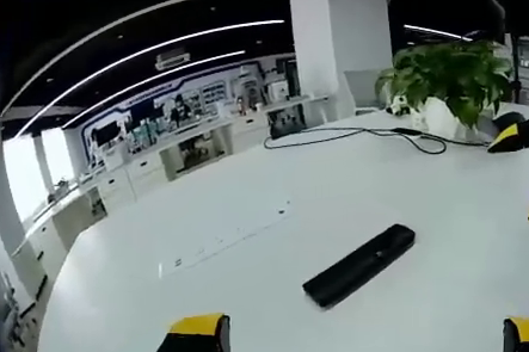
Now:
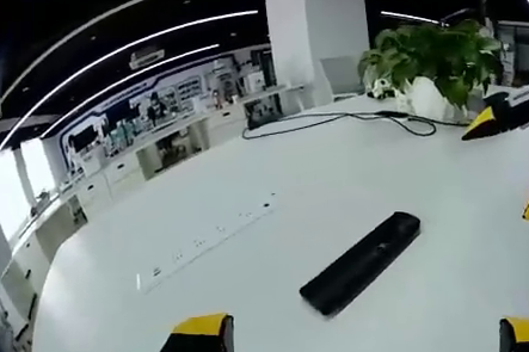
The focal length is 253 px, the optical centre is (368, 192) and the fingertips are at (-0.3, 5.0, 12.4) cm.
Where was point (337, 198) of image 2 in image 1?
[346, 209]
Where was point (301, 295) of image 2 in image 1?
[304, 289]
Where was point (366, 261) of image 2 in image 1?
[363, 266]
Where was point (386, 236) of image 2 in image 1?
[383, 245]
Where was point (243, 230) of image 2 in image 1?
[260, 232]
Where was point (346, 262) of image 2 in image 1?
[346, 265]
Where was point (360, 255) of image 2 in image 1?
[357, 260]
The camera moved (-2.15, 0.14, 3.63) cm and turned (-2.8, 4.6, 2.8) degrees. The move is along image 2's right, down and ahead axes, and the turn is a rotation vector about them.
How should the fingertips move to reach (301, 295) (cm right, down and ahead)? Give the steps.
In image 1: (304, 289)
Lens distortion: large, but it mostly cancels out here
Without the rotation = (304, 289) rotated by (2.8, -4.6, -2.8) degrees = (288, 281)
Shift in y = 281 - 295 = -14 px
Pixels from centre = 281 - 192 = 89 px
Depth = (focal length * move down - pixels from centre * move ahead) / shift = (253 * 0.14 - 89 * 3.63) / (-14) = (35.42 - 323.07) / (-14) = -287.65 / (-14) = 20.5 cm
Right of the camera: about -6.0 cm
Down from the camera: about 9.1 cm
Offset = (right, down, depth) - fingertips = (-6.0, 9.1, 20.5) - (-0.3, 5.0, 12.4) = (-5.7, 4.1, 8.1) cm
Between the fingers? no
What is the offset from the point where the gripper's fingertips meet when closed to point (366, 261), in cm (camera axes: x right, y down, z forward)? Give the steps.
In image 1: (363, 266)
Lens distortion: small
Without the rotation = (363, 266) rotated by (2.8, -4.6, -2.8) degrees = (346, 254)
Shift in x = 346 - 366 = -20 px
Pixels from centre = 346 - 368 = -22 px
Depth = (focal length * move right - pixels from centre * move ahead) / shift = (253 * (-2.15) - (-22) * 3.63) / (-20) = (-543.95 - (-79.86)) / (-20) = -464.09 / (-20) = 23.2 cm
Right of the camera: about -0.3 cm
Down from the camera: about 6.5 cm
Offset = (right, down, depth) - fingertips = (-0.3, 6.5, 23.2) - (-0.3, 5.0, 12.4) = (0.0, 1.5, 10.8) cm
Between the fingers? no
